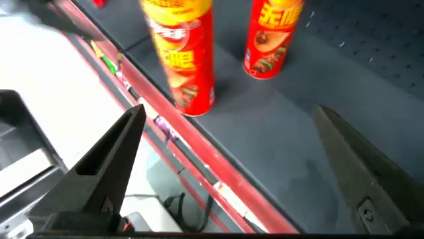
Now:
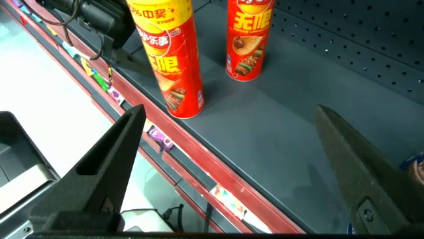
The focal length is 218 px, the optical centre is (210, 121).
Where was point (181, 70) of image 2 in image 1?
[196, 66]
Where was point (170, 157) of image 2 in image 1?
[175, 146]
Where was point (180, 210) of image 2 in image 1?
[181, 199]
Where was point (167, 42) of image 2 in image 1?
[184, 35]
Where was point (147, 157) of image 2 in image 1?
[152, 144]
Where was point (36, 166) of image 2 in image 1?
[40, 150]
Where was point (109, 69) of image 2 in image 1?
[119, 54]
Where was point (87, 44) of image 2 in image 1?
[96, 25]
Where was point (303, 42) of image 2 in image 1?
[329, 41]
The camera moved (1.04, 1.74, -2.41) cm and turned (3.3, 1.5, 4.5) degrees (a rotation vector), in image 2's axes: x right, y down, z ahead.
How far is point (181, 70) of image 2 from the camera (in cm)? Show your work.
Match in image 1: (196, 66)
Lens distortion: small
Corrected for the turn = (196, 66) rotated by (-3.3, -1.5, -4.5) degrees = (187, 81)
Disparity in y = 81 - 70 = 11 px
Pixels from centre = 81 - 121 = -40 px
Depth = (focal length · move down - pixels from centre · move ahead) / disparity = (218 · 1.74 - (-40) · (-2.41)) / 11 = (379.32 - 96.4) / 11 = 282.92 / 11 = 25.7 cm
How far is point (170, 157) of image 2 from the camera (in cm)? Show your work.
Match in image 1: (175, 146)
Lens distortion: small
Corrected for the turn = (175, 146) rotated by (-3.3, -1.5, -4.5) degrees = (171, 162)
Disparity in y = 162 - 157 = 5 px, too small to triangulate
Estimated depth ≈ 78.1 cm
